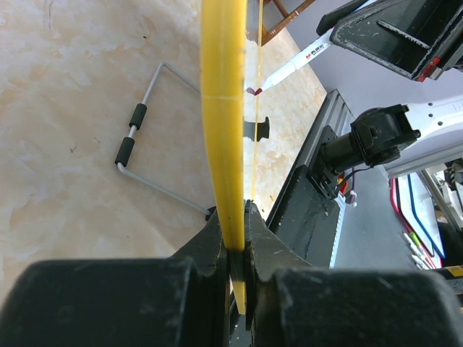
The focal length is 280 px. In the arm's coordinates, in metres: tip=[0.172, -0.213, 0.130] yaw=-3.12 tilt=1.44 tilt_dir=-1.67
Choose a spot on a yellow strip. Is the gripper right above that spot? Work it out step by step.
Yellow strip: at (224, 16)
Where the gripper would land: (137, 252)
Gap right in the picture: about -0.075 m (measured parallel to the ground, though from here the point appears right of the landing spot)
Gap up in the picture: about -0.008 m (measured parallel to the ground, though from here the point appears above the landing spot)
Picture right, in the arm's axes = (cos(yaw), sin(yaw)) = (cos(-3.12), sin(-3.12)) = (-1.000, -0.022)
Picture up, in the arm's axes = (-sin(yaw), cos(yaw)) = (0.022, -1.000)
Move = gap right * picture right + gap up * picture up = -0.075 * (-1.000, -0.022) + (-0.008) * (0.022, -1.000) = (0.075, 0.010) m
Goal = tip + move = (0.172, -0.213) + (0.075, 0.010) = (0.247, -0.203) m
Length of the move = sqrt(0.075^2 + 0.010^2) = 0.076 m
Lined up (within 0.02 m)? 0.076 >= 0.02, so no
